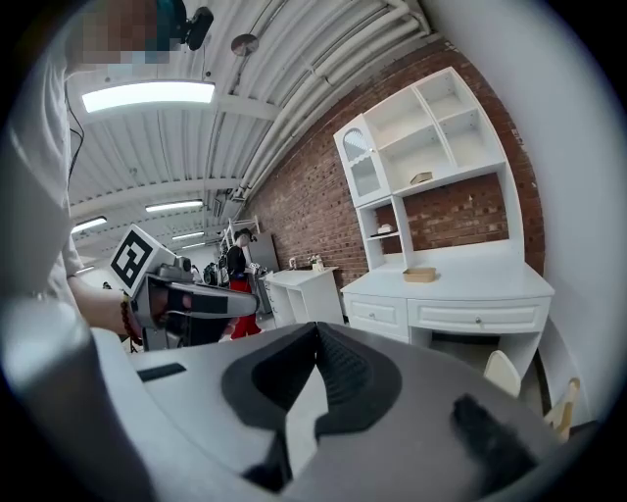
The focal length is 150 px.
<question>Given 2 meters, is the spot at pixel 422,245 nearer the camera than that? Return a boolean.</question>
<answer>true</answer>
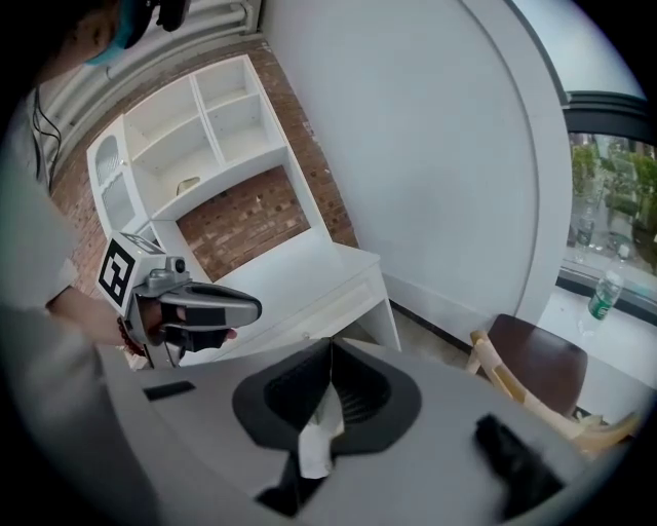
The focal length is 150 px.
<question>Given 0.3 meters, is the spot at pixel 456,314 nearer the camera than that? Return a boolean.</question>
<answer>false</answer>
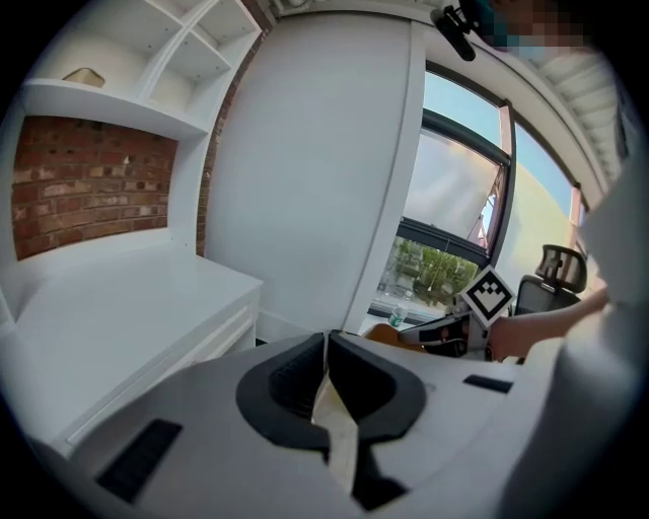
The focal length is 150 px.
<question>Given 2 meters, is the spot at pixel 388,276 nearer the camera than that? Return a boolean.</question>
<answer>true</answer>
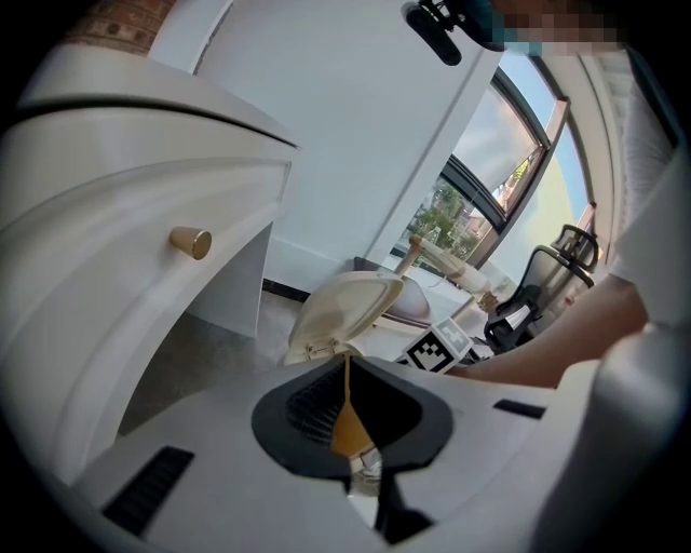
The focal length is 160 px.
<question>Given 0.95 meters, is the spot at pixel 229,294 nearer the camera than that? Return a boolean.</question>
<answer>true</answer>
